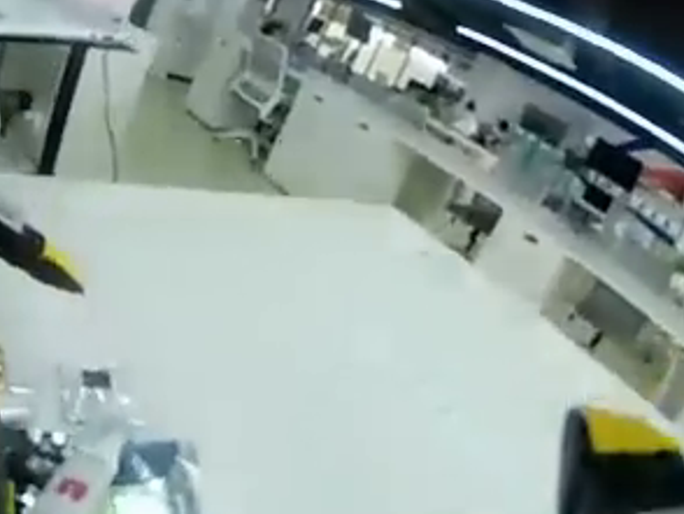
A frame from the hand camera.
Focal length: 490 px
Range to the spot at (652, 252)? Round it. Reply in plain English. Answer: 3.7 m or so.
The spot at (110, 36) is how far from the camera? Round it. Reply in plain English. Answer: I'd say 0.6 m.
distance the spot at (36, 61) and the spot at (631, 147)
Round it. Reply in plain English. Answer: That's roughly 4.5 m.
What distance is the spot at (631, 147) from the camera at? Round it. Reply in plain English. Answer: That's 3.7 m.
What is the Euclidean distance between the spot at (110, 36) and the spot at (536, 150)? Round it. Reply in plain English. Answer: Approximately 4.1 m.
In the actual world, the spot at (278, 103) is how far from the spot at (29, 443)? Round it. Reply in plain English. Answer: Around 3.3 m.
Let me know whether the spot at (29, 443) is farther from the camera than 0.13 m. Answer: yep
